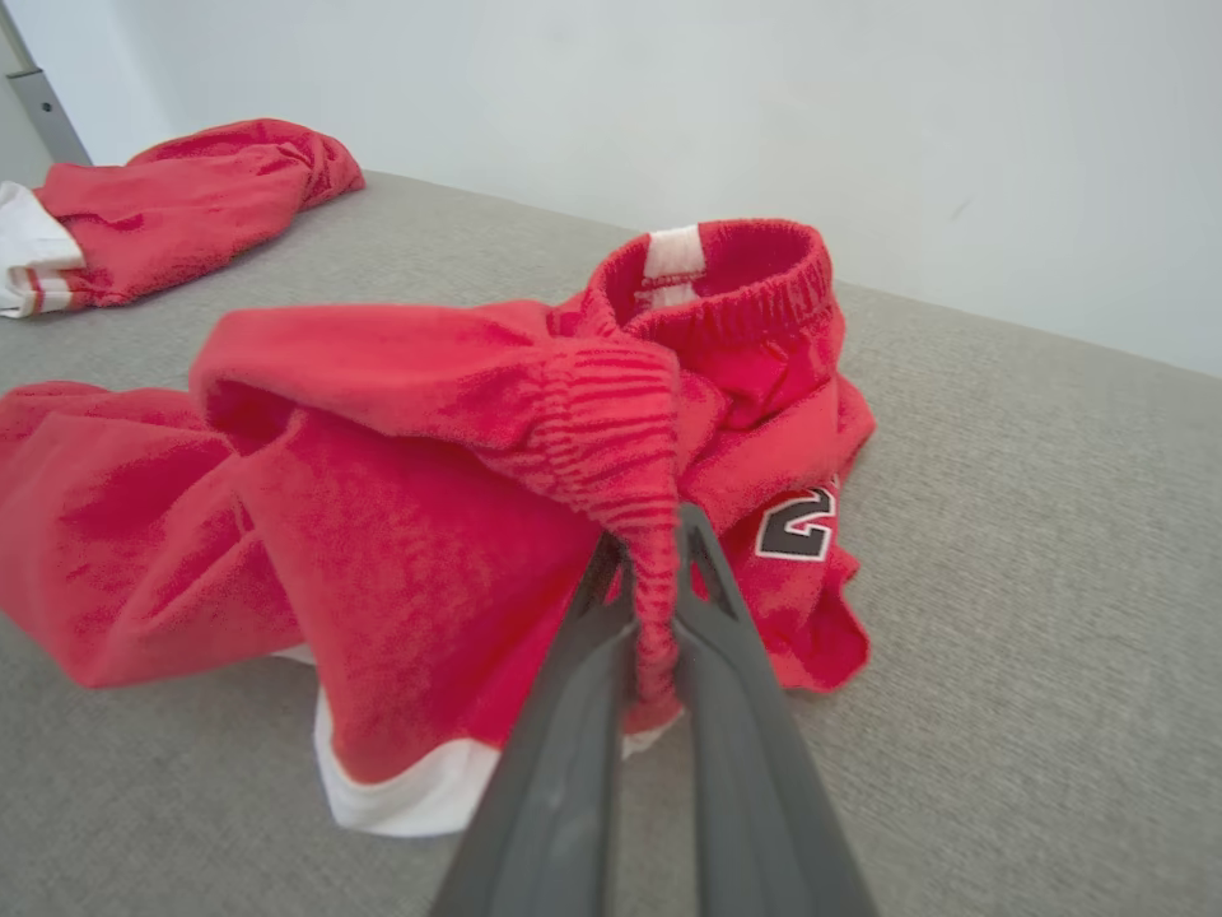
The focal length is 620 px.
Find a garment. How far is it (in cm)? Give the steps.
Pixel: (131, 485)
Edges: (27, 630), (844, 476)
Apparent span = √((844 - 27)² + (630 - 476)²) = 831 px
True span ≈ 21.1 cm
Depth = focal length · true span / apparent span = 620 · 21.1 / 831 = 15.7 cm
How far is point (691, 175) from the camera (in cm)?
53.9
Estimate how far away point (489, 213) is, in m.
0.403
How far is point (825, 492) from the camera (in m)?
0.187
